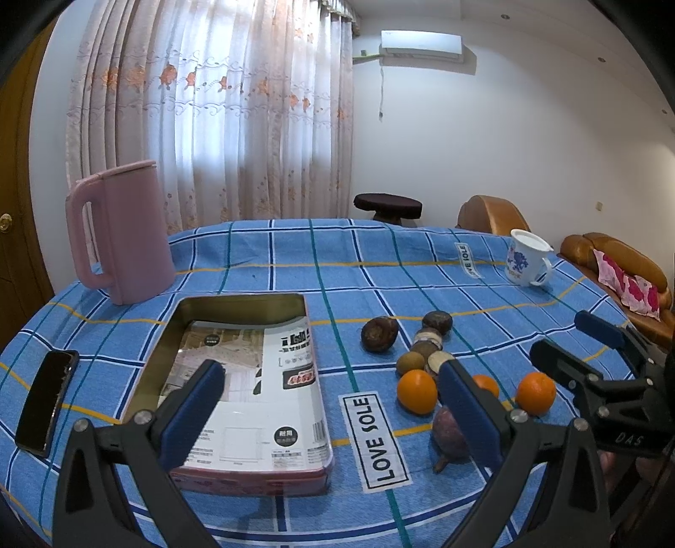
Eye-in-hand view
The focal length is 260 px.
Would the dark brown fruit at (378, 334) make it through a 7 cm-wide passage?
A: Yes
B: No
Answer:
A
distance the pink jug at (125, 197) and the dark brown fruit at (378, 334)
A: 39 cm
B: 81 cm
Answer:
A
